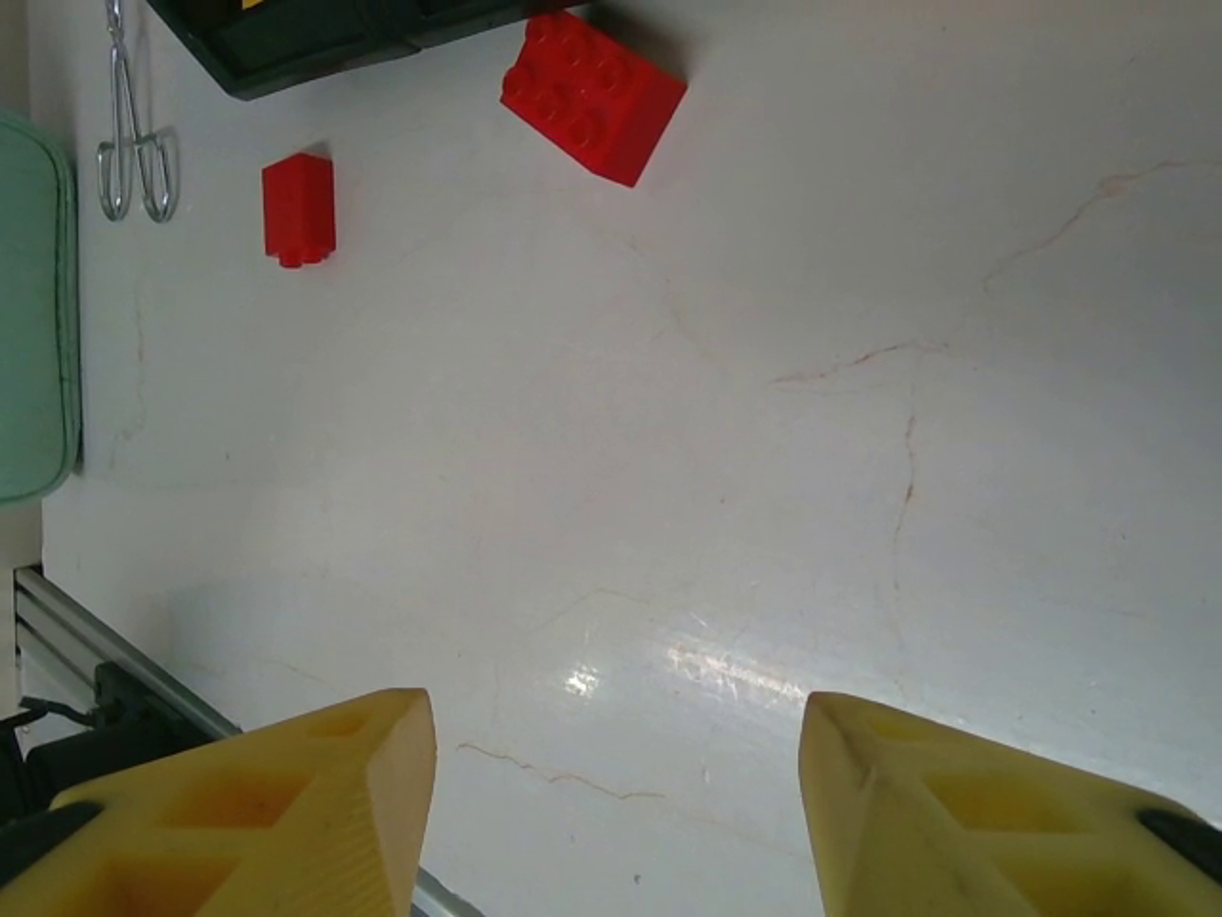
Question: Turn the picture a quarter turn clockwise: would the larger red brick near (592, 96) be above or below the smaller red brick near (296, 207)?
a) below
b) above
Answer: a

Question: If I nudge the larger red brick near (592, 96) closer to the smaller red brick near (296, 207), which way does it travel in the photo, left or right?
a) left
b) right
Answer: a

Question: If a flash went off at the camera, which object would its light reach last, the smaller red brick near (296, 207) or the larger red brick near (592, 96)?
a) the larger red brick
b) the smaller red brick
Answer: b

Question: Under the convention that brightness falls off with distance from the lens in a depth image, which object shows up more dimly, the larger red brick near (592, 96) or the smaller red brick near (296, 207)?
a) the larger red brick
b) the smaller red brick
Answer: b

